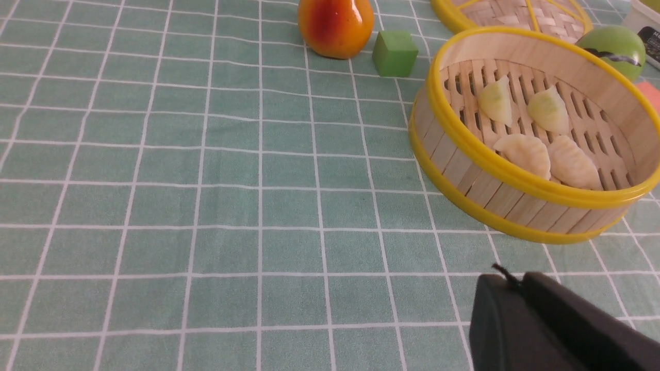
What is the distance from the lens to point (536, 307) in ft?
0.325

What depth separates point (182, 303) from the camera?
0.315 meters

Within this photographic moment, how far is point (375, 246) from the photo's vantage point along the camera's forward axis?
37.3cm

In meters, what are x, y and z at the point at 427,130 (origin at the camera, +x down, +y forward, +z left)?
(-0.054, 0.410, -0.083)

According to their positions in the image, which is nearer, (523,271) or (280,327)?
(280,327)

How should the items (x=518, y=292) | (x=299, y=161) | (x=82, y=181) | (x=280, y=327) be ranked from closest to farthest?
(x=518, y=292)
(x=280, y=327)
(x=82, y=181)
(x=299, y=161)

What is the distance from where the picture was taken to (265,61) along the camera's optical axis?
1.610 ft

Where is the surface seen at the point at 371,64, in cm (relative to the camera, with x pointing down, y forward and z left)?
(-14.2, 52.1, -4.3)

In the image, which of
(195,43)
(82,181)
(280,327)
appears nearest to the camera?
(280,327)

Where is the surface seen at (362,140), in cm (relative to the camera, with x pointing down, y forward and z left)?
(-4.9, 44.4, -2.8)

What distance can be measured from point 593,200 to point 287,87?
292mm

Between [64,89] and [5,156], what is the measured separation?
0.277ft

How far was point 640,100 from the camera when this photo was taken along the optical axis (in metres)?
0.432

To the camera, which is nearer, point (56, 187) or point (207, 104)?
point (56, 187)

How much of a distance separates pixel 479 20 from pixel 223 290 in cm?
46.6

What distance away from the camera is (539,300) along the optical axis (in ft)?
0.329

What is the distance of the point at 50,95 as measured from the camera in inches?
16.05

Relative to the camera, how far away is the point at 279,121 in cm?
43.9

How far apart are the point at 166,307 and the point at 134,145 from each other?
15.0cm

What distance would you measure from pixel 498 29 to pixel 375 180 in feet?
0.684

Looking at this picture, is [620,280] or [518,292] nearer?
[518,292]

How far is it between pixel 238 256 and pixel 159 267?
0.055m

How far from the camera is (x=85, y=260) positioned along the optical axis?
32.1 centimetres
